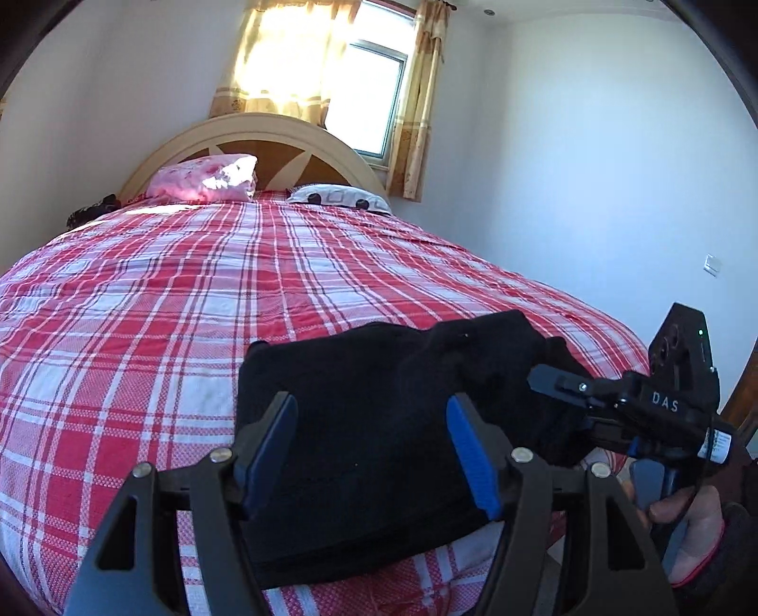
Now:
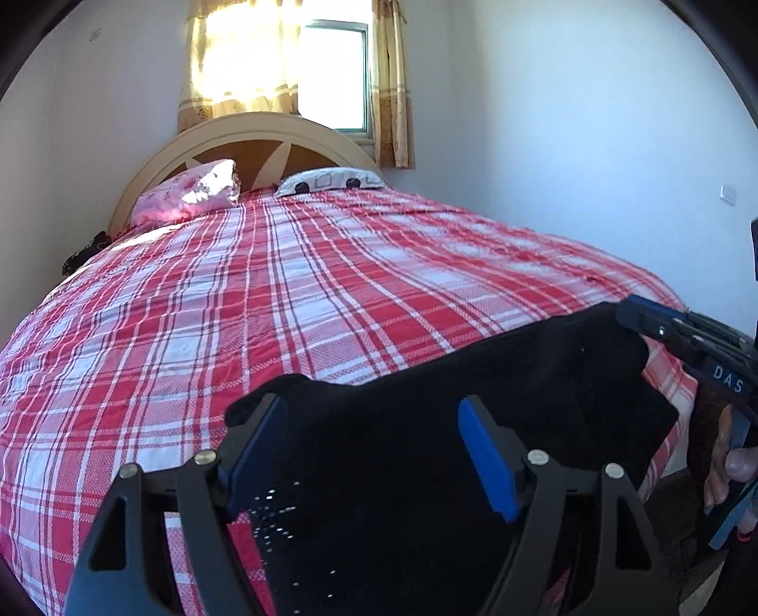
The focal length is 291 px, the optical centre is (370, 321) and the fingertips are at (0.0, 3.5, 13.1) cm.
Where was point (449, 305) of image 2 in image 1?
[457, 312]
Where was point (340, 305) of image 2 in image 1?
[368, 297]
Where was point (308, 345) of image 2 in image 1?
[347, 319]
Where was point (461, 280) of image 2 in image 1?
[464, 298]
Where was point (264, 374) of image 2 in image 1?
[309, 334]
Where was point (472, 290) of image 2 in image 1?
[473, 306]
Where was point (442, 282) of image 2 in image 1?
[449, 297]
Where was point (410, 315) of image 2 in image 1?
[428, 313]
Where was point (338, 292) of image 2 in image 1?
[363, 289]
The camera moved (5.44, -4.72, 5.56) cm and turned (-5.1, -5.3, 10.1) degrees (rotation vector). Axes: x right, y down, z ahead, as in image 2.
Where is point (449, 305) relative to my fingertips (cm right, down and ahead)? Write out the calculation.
In image 1: (457, 312)
Lens distortion: small
Without the rotation = (457, 312) rotated by (5.1, 5.3, -10.1) degrees = (483, 267)
Shift in y = 267 − 305 = -38 px
Pixels from centre = 267 − 321 = -54 px
Depth = (focal length × move down − pixels from centre × move ahead) / shift = (291 × (-4.72) − (-54) × 5.56) / (-38) = (-1373.52 − (-300.24)) / (-38) = -1073.28 / (-38) = 28.2 cm
Right of the camera ≈ 7.9 cm
Down from the camera ≈ -1.6 cm
From the fingertips = (right, down, depth) − fingertips = (7.9, -1.6, 28.2) − (0.0, 3.5, 13.1) = (7.9, -5.1, 15.1) cm
Would closing now pinch that exact spot? no
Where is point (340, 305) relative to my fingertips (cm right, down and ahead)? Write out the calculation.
In image 1: (368, 297)
Lens distortion: small
Without the rotation = (368, 297) rotated by (5.1, 5.3, -10.1) degrees = (388, 269)
Shift in x = 388 − 340 = 48 px
Pixels from centre = 388 − 370 = 18 px
Depth = (focal length × move right − pixels from centre × move ahead) / shift = (291 × 5.44 − 18 × 5.56) / 48 = (1583.04 − 100.08) / 48 = 1482.96 / 48 = 30.9 cm
Right of the camera = (x − centre x) × depth / focal length = (340 − 370) × 30.9 / 291 = -3.2 cm
Down from the camera = (y − centre y) × depth / focal length = (305 − 321) × 30.9 / 291 = -1.7 cm
From the fingertips = (right, down, depth) − fingertips = (-3.2, -1.7, 30.9) − (0.0, 3.5, 13.1) = (-3.2, -5.2, 17.8) cm
Would closing now pinch that exact spot? no
